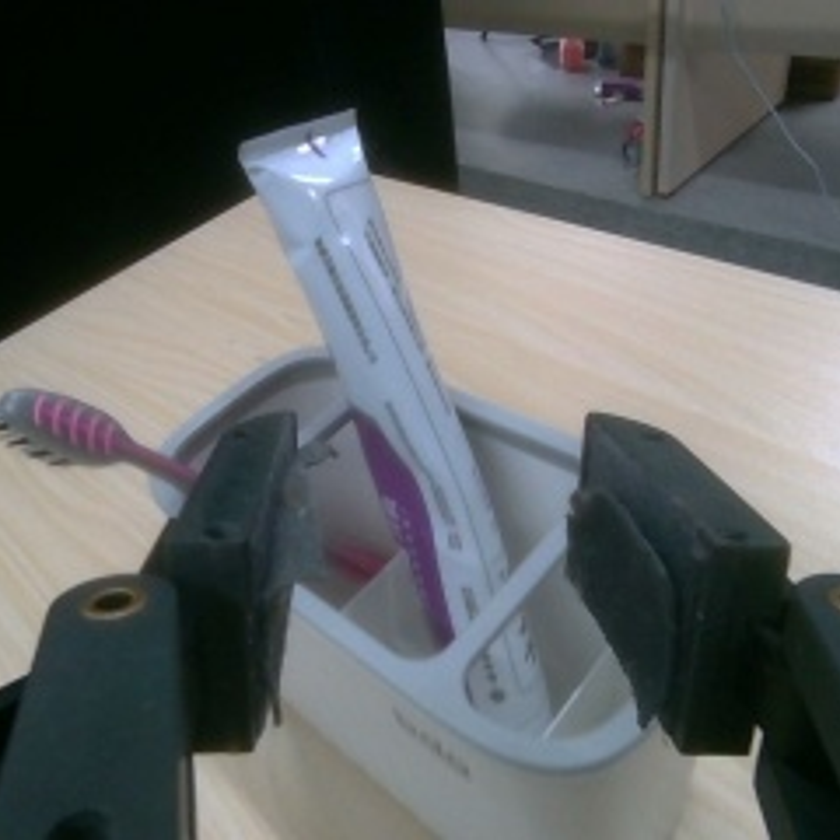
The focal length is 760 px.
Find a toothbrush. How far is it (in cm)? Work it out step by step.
Pixel: (68, 432)
Opposite edges: (78, 463), (100, 412)
Apparent span = sqrt((100 - 78)**2 + (463 - 412)**2) = 56 px
True span ~ 1.2 cm
Depth = focal length * true span / apparent span = 760 * 1.2 / 56 = 16.3 cm
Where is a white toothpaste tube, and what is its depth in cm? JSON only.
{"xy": [306, 159], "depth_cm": 18.4}
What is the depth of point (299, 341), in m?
0.45
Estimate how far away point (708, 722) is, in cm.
7.6
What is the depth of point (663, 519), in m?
0.08
